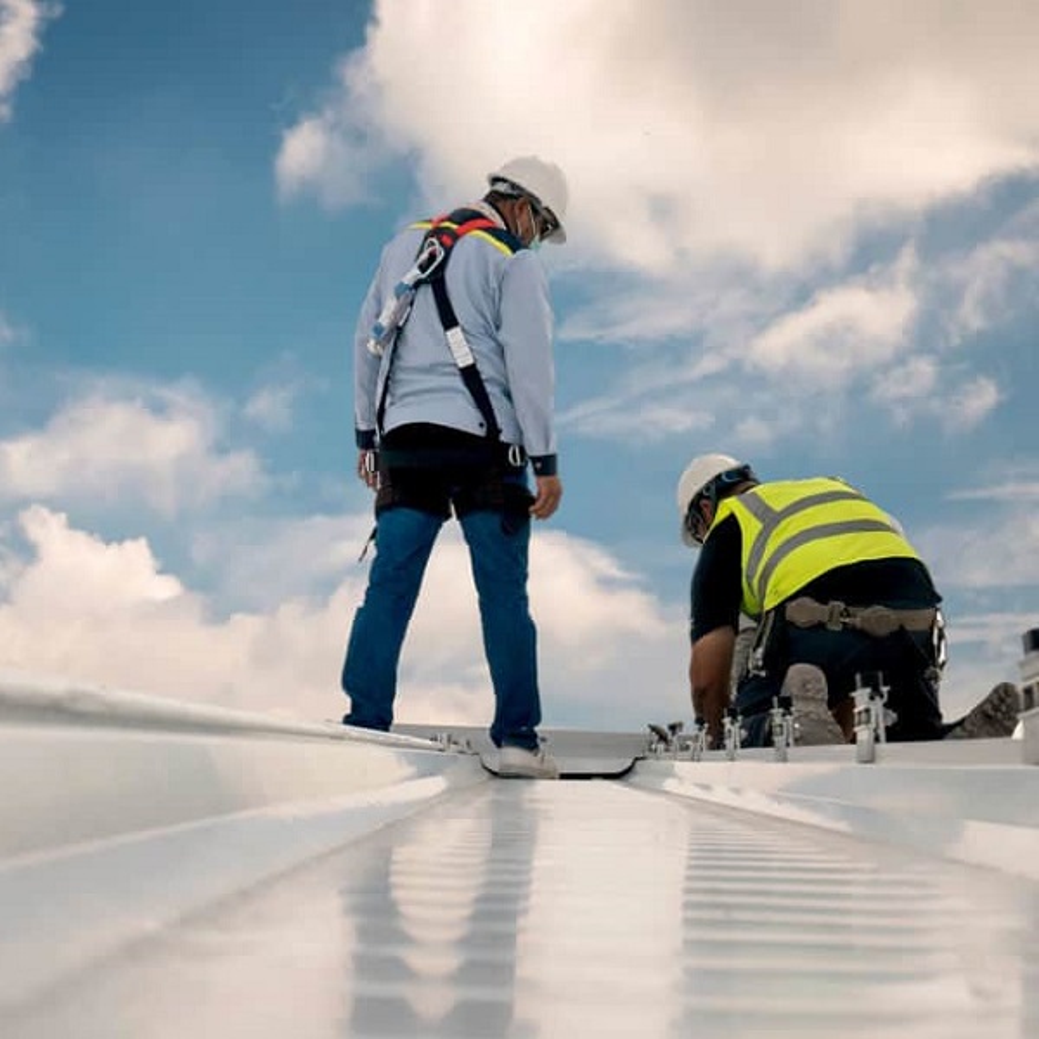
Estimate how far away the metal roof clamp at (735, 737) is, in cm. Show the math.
Edges: (732, 707), (731, 760)
Physical size ~ 15.1 cm
Size in pixels = sqrt((732 - 731)**2 + (760 - 707)**2) = 53 px
Focal length ~ 1260 px
Distance from the camera = focal length * physical size / size in pixels = 1260 * 15.1 / 53 = 359.0 cm
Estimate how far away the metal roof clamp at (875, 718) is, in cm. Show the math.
Edges: (871, 674), (873, 762)
Physical size ~ 16.1 cm
Size in pixels = sqrt((873 - 871)**2 + (762 - 674)**2) = 88 px
Distance from the camera = focal length * physical size / size in pixels = 1260 * 16.1 / 88 = 230.5 cm
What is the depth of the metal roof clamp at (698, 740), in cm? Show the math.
Edges: (703, 723), (694, 761)
Physical size ~ 12.6 cm
Size in pixels = sqrt((703 - 694)**2 + (761 - 723)**2) = 39 px
Distance from the camera = focal length * physical size / size in pixels = 1260 * 12.6 / 39 = 407.1 cm
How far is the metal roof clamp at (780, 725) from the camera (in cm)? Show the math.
Edges: (781, 697), (782, 761)
Physical size ~ 15.2 cm
Size in pixels = sqrt((782 - 781)**2 + (761 - 697)**2) = 64 px
Distance from the camera = focal length * physical size / size in pixels = 1260 * 15.2 / 64 = 299.2 cm
